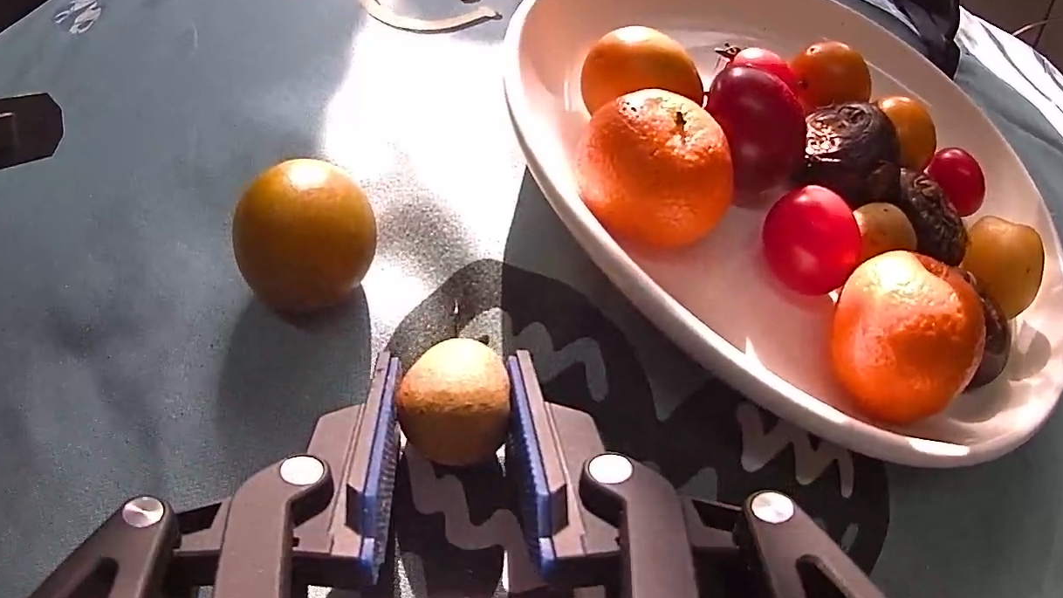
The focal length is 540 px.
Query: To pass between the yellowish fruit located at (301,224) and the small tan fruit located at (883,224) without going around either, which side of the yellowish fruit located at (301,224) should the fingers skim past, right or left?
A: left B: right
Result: B: right
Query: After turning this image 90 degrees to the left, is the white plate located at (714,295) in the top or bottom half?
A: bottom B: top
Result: B: top
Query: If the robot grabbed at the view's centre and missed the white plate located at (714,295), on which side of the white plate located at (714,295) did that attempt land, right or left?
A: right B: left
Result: B: left
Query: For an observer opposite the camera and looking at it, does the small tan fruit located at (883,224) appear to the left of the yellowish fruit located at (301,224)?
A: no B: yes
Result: B: yes
